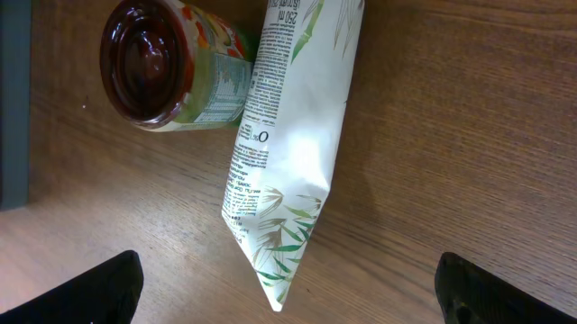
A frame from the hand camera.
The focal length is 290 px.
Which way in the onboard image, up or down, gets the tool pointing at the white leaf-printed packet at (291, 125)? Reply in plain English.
In image space, the end effector points at the white leaf-printed packet at (291, 125) after moving up.

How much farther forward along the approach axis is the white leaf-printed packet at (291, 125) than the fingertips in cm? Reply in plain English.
Depth-wise, along the approach, the white leaf-printed packet at (291, 125) lies in front of the fingers by 7.7 centimetres.

